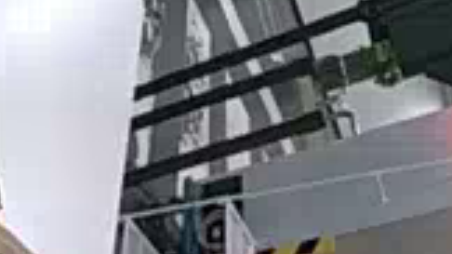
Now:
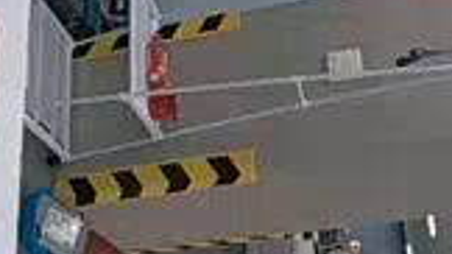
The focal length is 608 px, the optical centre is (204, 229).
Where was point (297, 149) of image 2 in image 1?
out of view
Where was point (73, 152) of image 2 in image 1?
out of view
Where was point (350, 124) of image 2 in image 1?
out of view
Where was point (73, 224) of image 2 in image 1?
out of view
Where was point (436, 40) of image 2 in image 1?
out of view
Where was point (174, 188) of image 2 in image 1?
out of view
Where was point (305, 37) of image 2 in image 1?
out of view
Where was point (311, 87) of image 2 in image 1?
out of view
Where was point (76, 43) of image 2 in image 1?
out of view
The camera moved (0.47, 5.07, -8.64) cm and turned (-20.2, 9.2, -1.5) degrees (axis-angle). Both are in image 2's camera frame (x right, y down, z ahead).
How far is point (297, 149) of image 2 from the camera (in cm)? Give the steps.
Same point in image 1: out of view, so can't triangulate
Depth by eye ≈ 216.2 cm
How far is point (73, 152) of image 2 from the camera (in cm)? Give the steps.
Same point in image 1: out of view, so can't triangulate
Depth by eye ≈ 236.2 cm
